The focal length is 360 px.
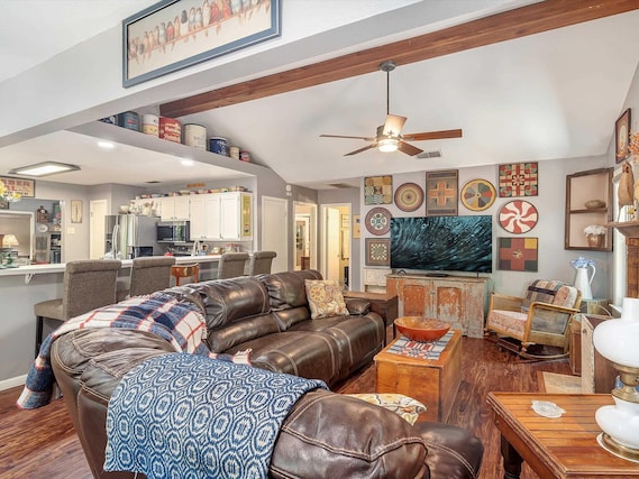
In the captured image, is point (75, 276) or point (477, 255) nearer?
point (75, 276)

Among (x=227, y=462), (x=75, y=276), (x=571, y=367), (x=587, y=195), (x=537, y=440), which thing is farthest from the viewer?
(x=587, y=195)

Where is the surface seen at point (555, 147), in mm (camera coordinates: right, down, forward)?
(2936, -1145, 4326)

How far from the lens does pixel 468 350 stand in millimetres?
4066

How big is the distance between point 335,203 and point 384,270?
2.46 m

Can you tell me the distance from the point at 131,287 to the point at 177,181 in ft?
11.5

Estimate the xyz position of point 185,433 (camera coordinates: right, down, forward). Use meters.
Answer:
(-0.28, 0.41, 0.76)

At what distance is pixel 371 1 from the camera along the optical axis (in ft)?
3.61

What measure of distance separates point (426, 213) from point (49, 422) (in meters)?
4.82

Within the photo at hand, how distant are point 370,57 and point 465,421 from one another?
313cm

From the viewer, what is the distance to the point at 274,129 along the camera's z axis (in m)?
5.19

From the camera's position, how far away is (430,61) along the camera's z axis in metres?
3.60

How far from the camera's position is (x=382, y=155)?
527cm

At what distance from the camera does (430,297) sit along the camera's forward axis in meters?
4.88

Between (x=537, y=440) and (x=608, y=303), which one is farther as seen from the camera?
(x=608, y=303)

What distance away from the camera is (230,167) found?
5485 millimetres

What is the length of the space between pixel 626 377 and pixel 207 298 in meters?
2.46

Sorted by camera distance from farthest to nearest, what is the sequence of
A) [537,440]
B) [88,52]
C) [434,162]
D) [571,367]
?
[434,162] → [571,367] → [88,52] → [537,440]

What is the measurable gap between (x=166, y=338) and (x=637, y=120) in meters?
4.12

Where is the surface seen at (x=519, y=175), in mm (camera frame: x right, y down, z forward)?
(2737, -875, 4776)

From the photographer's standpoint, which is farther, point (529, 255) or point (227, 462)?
point (529, 255)

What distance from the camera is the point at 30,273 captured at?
3185 mm

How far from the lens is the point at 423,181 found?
5.45 m
